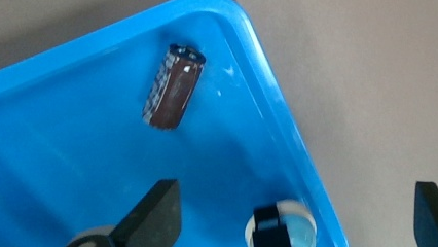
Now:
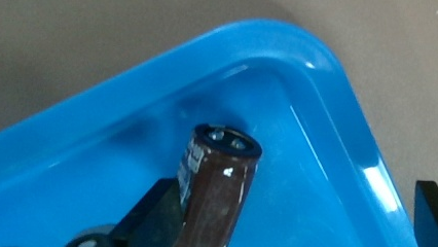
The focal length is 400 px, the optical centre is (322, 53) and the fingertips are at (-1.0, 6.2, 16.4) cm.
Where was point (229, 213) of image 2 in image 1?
[187, 90]
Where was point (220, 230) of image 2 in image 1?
[182, 99]
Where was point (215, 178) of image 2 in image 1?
[180, 71]
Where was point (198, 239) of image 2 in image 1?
[170, 102]
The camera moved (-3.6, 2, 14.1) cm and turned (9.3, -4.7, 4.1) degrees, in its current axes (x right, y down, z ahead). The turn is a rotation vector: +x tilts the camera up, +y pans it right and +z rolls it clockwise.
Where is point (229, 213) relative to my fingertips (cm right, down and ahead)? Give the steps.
Match in image 1: (187, 90)
Lens distortion: small
Without the rotation = (187, 90) rotated by (-9.3, 4.7, -4.1) degrees = (225, 164)
Disparity in y = 164 − 213 = -49 px
Pixels from centre = 164 − 53 = 111 px
Depth = (focal length × move down − pixels from centre × move ahead) / disparity = (400 × 2 − 111 × 14.1) / (-49) = (800 − 1565.1) / (-49) = -765.1 / (-49) = 15.6 cm
Right of the camera = (x − centre x) × depth / focal length = (229 − 322) × 15.6 / 400 = -3.6 cm
Down from the camera = (y − centre y) × depth / focal length = (213 − 53) × 15.6 / 400 = 6.2 cm
Offset = (right, down, depth) − fingertips = (-3.6, 6.2, 15.6) − (-1.0, 6.2, 16.4) = (-2.6, 0.0, -0.8) cm
Between the fingers? maybe
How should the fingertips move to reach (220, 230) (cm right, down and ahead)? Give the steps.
Match in image 1: (182, 99)
Lens distortion: small
Without the rotation = (182, 99) rotated by (-9.3, 4.7, -4.1) degrees = (220, 174)
Disparity in y = 174 − 230 = -56 px
Pixels from centre = 174 − 53 = 121 px
Depth = (focal length × move down − pixels from centre × move ahead) / disparity = (400 × 2 − 121 × 14.1) / (-56) = (800 − 1706.1) / (-56) = -906.1 / (-56) = 16.2 cm
Right of the camera = (x − centre x) × depth / focal length = (220 − 322) × 16.2 / 400 = -4.1 cm
Down from the camera = (y − centre y) × depth / focal length = (230 − 53) × 16.2 / 400 = 7.2 cm
Offset = (right, down, depth) − fingertips = (-4.1, 7.2, 16.2) − (-1.0, 6.2, 16.4) = (-3.1, 1.0, -0.2) cm
Between the fingers? maybe
